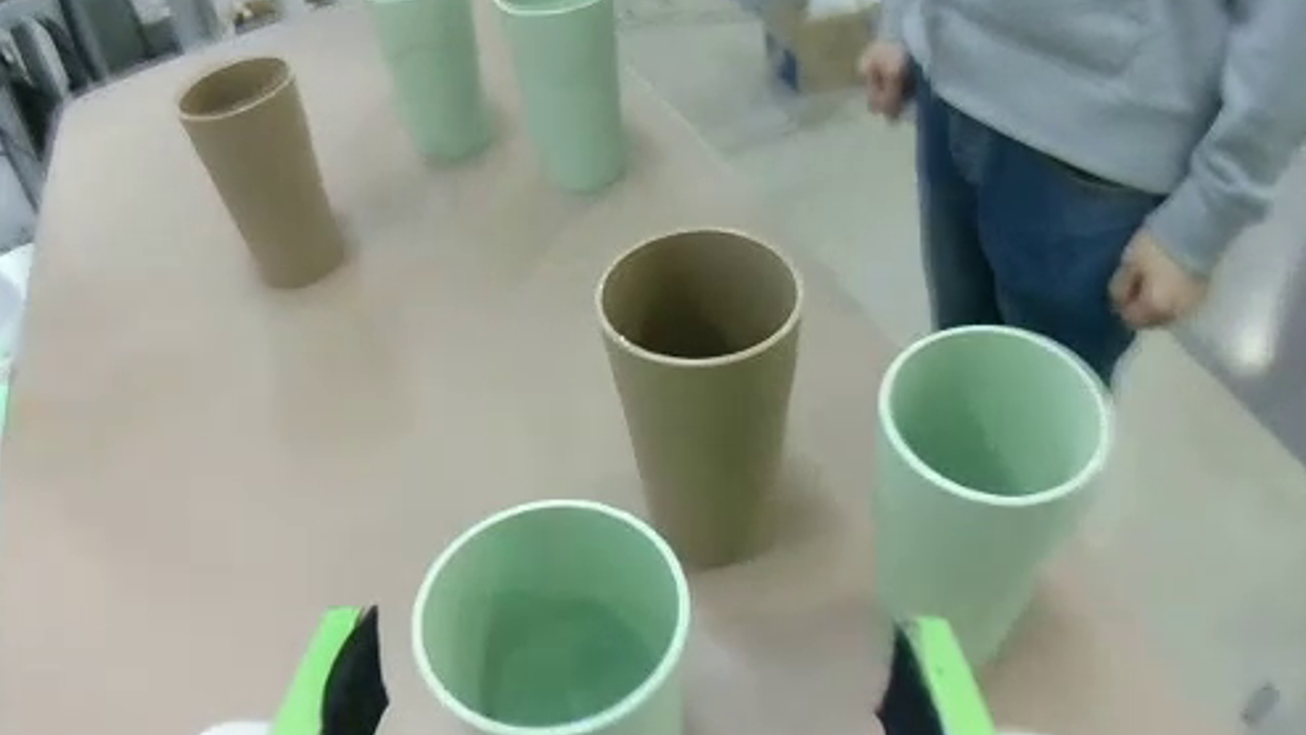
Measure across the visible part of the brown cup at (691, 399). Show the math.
True size ≈ 7.2 cm
Edges: (622, 399), (789, 399)
Apparent size = 789 - 622 = 167 px
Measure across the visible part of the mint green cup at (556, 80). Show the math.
True size ≈ 7.2 cm
Edges: (519, 83), (617, 76)
Apparent size = sqrt((617 - 519)^2 + (83 - 76)^2) = 98 px
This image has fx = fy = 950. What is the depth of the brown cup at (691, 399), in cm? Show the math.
Depth = focal length * true size / apparent size = 950 * 7.2 / 167 = 41.0 cm
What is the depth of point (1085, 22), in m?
0.626
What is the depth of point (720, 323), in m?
0.449
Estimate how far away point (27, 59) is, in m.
2.352
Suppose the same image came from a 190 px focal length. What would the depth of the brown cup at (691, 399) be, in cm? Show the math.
Depth = focal length * true size / apparent size = 190 * 7.2 / 167 = 8.2 cm
